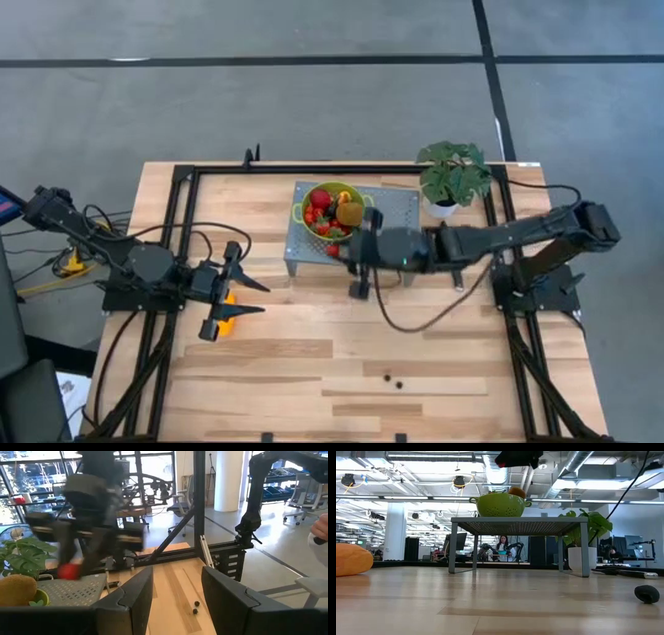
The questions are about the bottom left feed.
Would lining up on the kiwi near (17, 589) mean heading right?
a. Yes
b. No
b
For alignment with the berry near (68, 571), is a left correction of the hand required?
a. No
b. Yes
b
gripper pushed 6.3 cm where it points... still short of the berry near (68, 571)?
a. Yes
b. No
a
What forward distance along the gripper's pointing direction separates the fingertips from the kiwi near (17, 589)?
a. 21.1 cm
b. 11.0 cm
b
